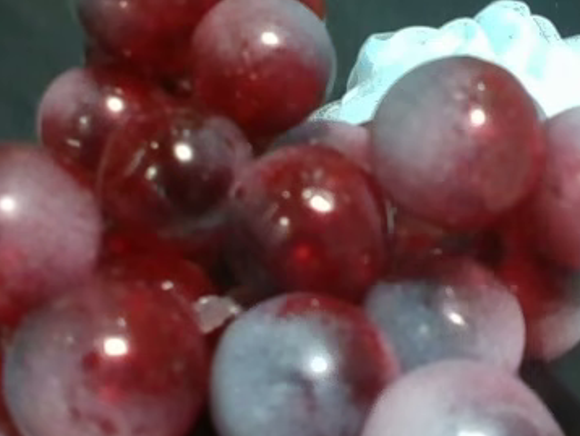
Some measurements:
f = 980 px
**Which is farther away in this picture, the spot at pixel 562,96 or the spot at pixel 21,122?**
The spot at pixel 21,122

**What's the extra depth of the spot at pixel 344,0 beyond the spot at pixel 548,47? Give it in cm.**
8.3 cm

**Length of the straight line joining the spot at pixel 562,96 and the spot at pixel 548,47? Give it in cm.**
2.2 cm

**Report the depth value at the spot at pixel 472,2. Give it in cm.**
46.6 cm

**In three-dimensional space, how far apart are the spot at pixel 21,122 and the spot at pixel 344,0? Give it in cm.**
15.4 cm

